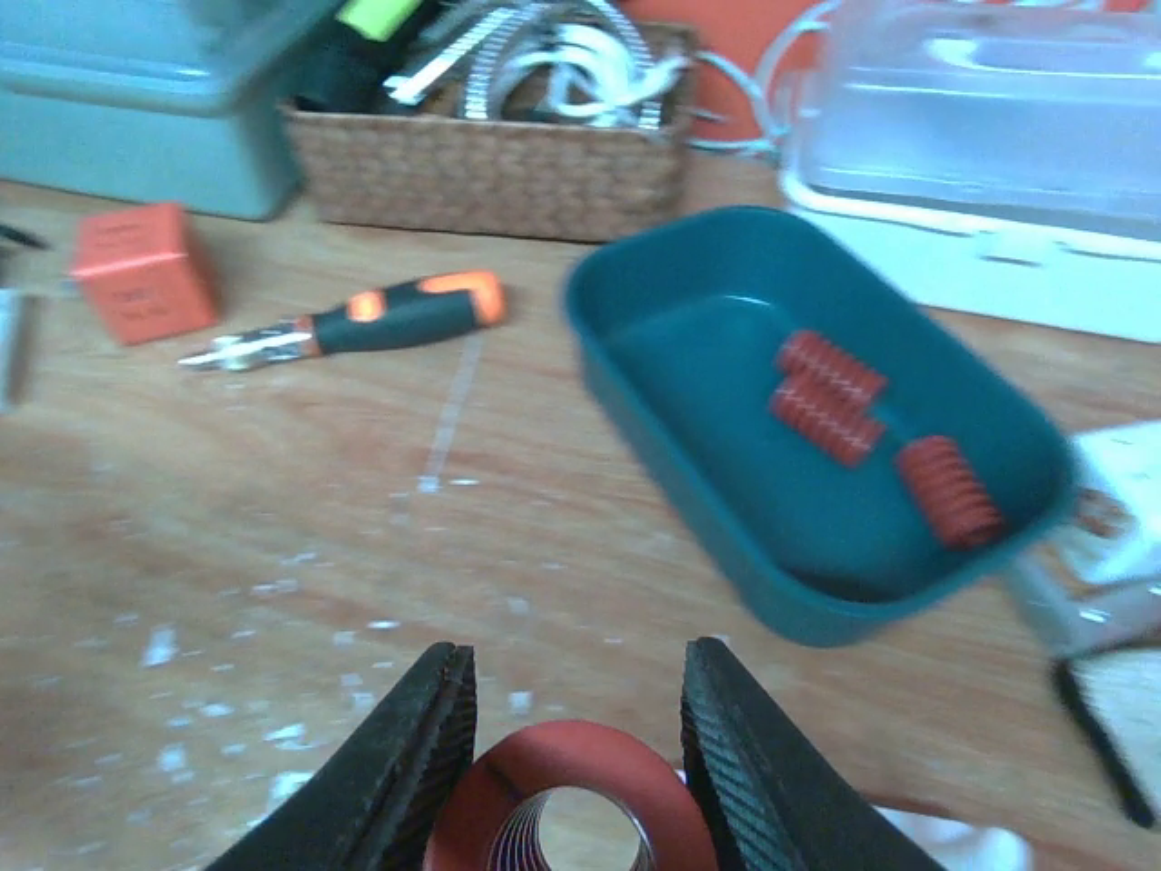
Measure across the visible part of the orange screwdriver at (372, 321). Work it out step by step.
True span ≈ 19.4 cm
Edges: (180, 363), (503, 294)
Apparent span = sqrt((503 - 180)^2 + (363 - 294)^2) = 330 px
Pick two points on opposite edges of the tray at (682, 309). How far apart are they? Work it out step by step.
True span ≈ 16.2 cm
Edges: (673, 502), (923, 316)
Apparent span = sqrt((923 - 673)^2 + (502 - 316)^2) = 312 px
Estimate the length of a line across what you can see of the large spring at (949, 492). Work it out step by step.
True span ≈ 2.9 cm
Edges: (920, 511), (974, 477)
Apparent span = sqrt((974 - 920)^2 + (511 - 477)^2) = 64 px
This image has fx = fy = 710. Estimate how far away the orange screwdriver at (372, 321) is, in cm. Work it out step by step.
Distance from the camera = focal length * true span / apparent span = 710 * 19.4 / 330 = 41.7 cm
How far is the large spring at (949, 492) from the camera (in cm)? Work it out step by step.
Distance from the camera = focal length * true span / apparent span = 710 * 2.9 / 64 = 32.2 cm
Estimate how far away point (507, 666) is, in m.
0.311
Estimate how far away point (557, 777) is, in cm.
8.0
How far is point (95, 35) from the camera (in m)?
0.415
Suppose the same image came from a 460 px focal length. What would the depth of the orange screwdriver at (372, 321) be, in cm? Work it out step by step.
Distance from the camera = focal length * true span / apparent span = 460 * 19.4 / 330 = 27.0 cm
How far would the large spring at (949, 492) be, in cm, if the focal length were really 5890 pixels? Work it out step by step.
Distance from the camera = focal length * true span / apparent span = 5890 * 2.9 / 64 = 266.9 cm
